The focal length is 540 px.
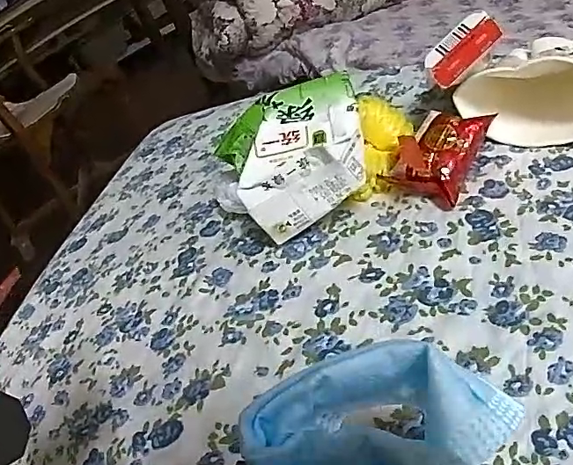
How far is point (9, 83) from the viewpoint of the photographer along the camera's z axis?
1736 millimetres

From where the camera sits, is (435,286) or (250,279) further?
(250,279)

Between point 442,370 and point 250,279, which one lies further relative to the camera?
point 250,279

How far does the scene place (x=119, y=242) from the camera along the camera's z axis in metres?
0.364

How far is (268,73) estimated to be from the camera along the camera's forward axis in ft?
4.149

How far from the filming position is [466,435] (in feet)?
0.321

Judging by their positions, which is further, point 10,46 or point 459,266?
point 10,46

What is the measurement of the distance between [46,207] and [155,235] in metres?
1.477

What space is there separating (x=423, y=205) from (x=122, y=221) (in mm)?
223

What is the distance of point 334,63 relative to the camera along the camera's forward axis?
1003 millimetres

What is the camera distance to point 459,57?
0.253 metres

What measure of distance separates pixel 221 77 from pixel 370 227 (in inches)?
52.52

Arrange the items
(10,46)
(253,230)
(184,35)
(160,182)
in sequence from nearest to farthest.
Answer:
(253,230) → (160,182) → (10,46) → (184,35)

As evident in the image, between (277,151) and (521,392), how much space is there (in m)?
0.158

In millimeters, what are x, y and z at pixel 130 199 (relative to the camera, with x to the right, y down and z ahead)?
(-121, -29, 411)

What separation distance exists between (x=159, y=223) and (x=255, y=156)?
0.397ft

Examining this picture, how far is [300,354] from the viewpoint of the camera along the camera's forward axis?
0.219 meters

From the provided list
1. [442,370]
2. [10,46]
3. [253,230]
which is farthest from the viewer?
[10,46]

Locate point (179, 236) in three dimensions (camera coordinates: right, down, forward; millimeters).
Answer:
(-66, 1, 333)

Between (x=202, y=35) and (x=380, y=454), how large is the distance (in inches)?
59.84

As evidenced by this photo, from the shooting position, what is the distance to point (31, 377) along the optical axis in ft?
0.950

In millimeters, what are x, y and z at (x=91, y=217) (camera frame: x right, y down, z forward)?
(-156, -17, 415)

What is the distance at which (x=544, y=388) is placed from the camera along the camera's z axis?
0.533 ft
